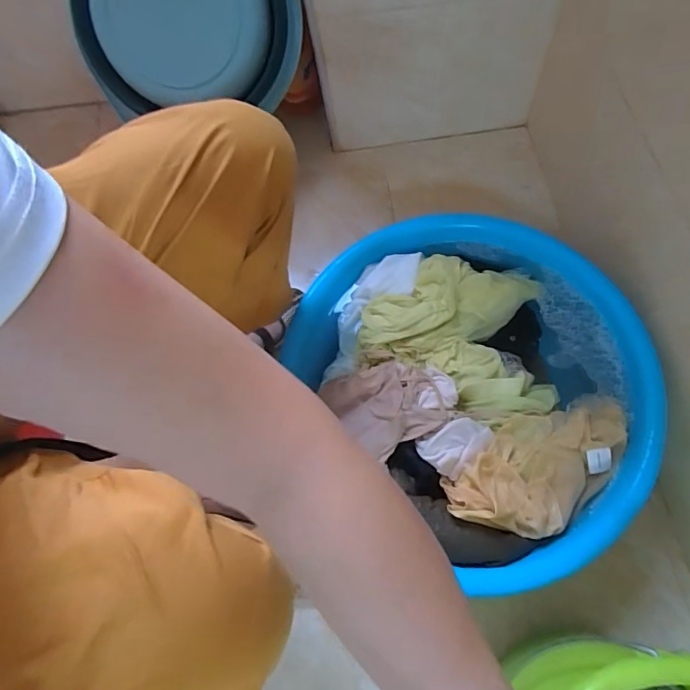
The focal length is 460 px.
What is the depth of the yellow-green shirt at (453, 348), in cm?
64.7
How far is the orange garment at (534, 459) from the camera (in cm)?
57.1
